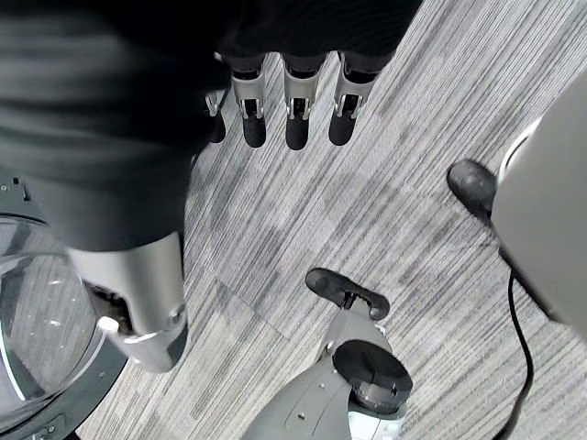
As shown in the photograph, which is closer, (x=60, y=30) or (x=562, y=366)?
(x=60, y=30)

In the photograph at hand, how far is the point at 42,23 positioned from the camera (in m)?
0.04

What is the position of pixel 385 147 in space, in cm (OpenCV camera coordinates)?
(21.1, -17.1, 57.1)

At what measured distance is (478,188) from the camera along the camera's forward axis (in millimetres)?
502

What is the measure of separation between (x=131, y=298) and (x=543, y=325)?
671 mm

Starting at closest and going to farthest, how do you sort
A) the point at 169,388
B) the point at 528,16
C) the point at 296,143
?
the point at 296,143 → the point at 528,16 → the point at 169,388

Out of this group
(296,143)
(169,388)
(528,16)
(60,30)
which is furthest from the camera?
(169,388)

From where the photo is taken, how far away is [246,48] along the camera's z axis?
0.244 ft

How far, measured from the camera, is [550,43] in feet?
1.52

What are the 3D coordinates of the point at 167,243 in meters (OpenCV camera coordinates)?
(-0.028, 0.002, 0.071)

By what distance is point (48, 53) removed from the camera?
0.132 ft

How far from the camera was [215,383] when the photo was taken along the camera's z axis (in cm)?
78.3

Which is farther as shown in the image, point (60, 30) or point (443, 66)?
point (443, 66)

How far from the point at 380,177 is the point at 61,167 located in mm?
590

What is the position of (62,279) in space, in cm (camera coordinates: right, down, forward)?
(-33.9, 7.2, 45.2)

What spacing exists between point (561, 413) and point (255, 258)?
0.65 m

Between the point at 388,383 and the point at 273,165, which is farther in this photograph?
the point at 273,165

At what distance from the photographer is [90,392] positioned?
0.47m

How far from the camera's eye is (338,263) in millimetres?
624

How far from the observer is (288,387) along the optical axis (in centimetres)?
24.9

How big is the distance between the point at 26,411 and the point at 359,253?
1.976ft

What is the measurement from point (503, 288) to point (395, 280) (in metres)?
0.18

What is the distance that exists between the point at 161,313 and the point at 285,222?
582 mm
